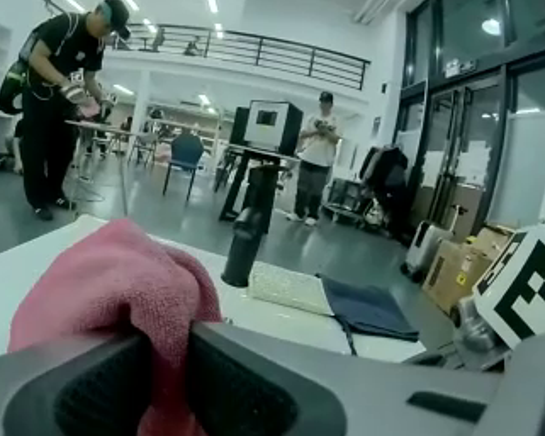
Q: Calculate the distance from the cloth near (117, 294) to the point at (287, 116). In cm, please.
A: about 252.5 centimeters
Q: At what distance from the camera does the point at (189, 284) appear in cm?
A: about 10.7 centimeters
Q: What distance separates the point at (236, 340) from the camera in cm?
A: about 9.1 centimeters
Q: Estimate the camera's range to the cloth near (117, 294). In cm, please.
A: about 8.4 centimeters
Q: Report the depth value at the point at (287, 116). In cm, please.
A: about 240.3 centimeters
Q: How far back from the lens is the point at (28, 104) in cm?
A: about 95.9 centimeters
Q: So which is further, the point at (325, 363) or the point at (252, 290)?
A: the point at (252, 290)
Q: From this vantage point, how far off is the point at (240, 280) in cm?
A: about 38.9 centimeters
